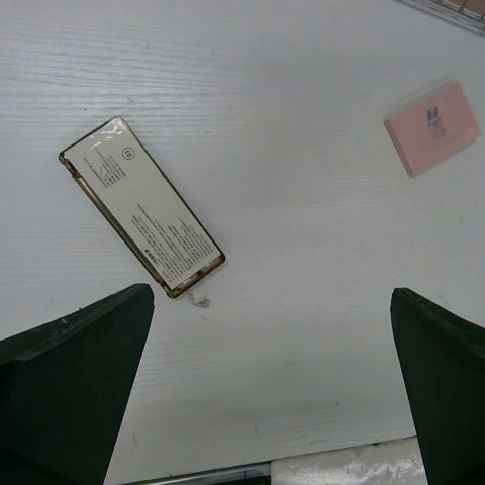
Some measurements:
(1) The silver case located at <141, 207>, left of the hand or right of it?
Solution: Left, as far as I can tell.
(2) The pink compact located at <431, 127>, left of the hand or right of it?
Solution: Right, as far as I can tell.
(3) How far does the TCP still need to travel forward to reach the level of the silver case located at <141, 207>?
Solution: Approximately 11.9 centimetres.
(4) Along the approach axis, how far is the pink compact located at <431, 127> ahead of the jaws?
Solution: Looks like 20.4 centimetres.
